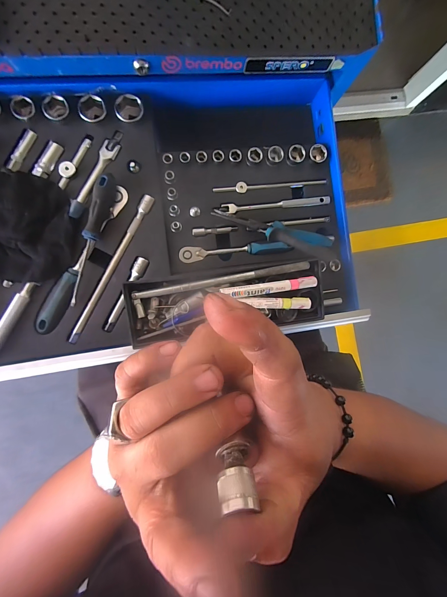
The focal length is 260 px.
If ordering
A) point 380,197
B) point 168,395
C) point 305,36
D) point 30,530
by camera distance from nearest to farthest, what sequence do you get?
1. point 168,395
2. point 30,530
3. point 305,36
4. point 380,197

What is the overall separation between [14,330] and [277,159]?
1.571ft

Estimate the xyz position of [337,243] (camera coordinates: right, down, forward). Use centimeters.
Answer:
(19.7, -9.4, 45.3)

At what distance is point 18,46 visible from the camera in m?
0.309

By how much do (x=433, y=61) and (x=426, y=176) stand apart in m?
0.726

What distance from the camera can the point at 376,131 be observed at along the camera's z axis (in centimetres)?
139.0

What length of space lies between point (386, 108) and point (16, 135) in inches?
65.95

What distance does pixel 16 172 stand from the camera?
0.376 m

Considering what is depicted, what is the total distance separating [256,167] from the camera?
0.430m

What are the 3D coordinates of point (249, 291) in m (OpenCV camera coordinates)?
(0.036, -0.009, 0.359)

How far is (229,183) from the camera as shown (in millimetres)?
425

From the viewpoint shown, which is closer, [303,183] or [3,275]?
[3,275]

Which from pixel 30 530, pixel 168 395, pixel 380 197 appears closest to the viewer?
pixel 168 395

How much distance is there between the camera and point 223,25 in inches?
13.41

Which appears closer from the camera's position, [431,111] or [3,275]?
[3,275]

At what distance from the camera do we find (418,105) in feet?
4.539

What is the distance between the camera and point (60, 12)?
1.028 ft

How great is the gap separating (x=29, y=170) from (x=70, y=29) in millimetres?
180

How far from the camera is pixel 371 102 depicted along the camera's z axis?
4.628ft

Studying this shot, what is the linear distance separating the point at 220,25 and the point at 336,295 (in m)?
0.418

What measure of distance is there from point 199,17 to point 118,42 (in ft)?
0.355

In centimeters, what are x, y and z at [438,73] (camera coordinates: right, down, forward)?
(101.1, -105.5, 123.6)

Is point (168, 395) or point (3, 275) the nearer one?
point (168, 395)
